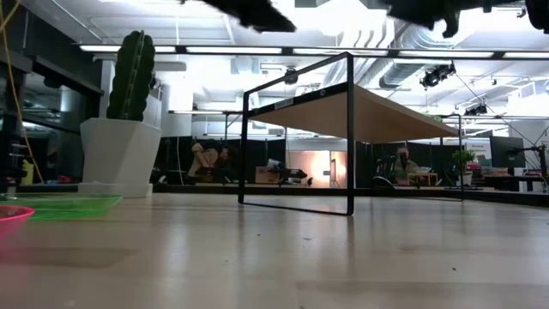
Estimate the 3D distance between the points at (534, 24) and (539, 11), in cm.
2.5
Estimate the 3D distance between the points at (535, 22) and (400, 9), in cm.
18.0
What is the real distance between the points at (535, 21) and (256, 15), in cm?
40.1
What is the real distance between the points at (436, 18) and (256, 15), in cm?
29.0
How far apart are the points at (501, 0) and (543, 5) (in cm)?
5.7
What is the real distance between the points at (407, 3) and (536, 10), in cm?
16.0
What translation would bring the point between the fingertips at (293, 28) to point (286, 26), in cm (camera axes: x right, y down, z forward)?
-1.2, -0.1, -0.7
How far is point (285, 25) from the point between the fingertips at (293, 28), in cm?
1.7
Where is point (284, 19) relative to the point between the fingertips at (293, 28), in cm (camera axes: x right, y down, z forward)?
-1.7, -1.1, -1.1
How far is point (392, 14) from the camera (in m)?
0.470
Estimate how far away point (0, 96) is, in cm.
41.0
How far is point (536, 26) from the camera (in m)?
0.388
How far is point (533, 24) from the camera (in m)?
0.387
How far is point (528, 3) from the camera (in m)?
0.384
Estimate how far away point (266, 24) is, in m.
0.476
